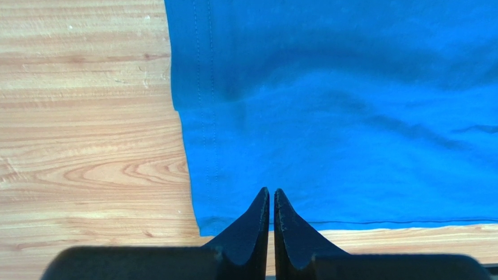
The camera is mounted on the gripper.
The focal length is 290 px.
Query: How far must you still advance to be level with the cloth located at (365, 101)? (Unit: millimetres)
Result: 58
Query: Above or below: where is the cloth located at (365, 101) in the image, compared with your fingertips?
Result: above
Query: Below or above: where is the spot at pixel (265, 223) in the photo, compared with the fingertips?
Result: below
